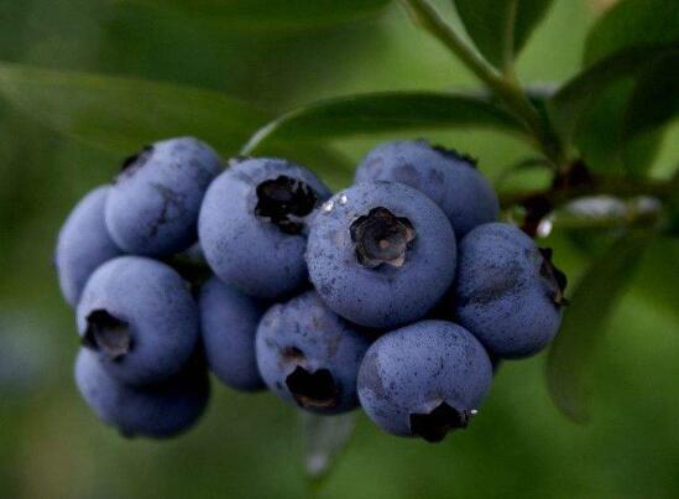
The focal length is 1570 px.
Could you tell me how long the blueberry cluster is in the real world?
5.2 centimeters.

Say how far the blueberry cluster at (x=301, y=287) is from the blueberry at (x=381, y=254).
1.5 centimeters.

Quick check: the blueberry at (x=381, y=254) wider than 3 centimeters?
No.

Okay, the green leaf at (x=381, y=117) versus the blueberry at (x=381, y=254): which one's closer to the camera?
The blueberry.

